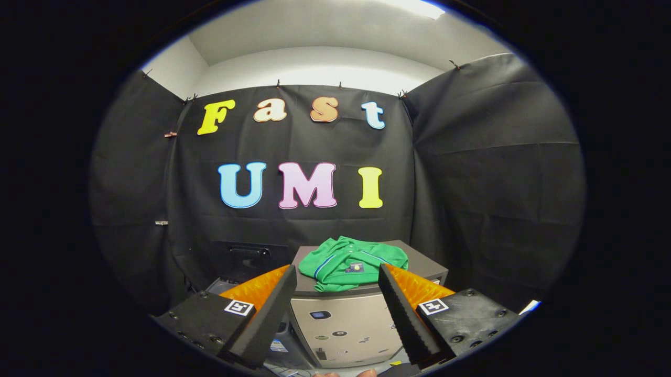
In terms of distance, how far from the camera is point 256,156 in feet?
3.09

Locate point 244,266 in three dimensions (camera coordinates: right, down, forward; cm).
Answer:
(-37.2, 31.8, 54.5)

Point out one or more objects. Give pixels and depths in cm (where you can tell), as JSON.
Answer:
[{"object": "boxy grey cabinet", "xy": [341, 330]}, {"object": "small dark badge", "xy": [355, 268], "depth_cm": 32.8}, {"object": "booth walls", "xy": [487, 173]}]

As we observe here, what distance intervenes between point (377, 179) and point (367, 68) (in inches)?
46.50

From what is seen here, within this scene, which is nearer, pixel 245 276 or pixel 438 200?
pixel 245 276

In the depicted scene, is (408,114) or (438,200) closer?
(438,200)

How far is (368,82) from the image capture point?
1.12 meters

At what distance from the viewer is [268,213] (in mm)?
941

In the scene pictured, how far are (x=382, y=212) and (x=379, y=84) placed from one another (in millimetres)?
1219

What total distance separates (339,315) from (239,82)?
1686 millimetres

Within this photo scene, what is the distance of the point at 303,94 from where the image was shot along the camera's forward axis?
1.02 m

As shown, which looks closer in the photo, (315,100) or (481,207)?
(481,207)

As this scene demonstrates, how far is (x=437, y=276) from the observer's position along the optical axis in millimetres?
264

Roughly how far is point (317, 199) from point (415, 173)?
0.68m

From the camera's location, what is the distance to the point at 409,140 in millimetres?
1114

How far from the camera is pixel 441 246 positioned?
0.85 m

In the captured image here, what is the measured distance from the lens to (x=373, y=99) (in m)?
1.13

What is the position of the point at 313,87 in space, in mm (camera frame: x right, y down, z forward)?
(-194, -942, 1040)
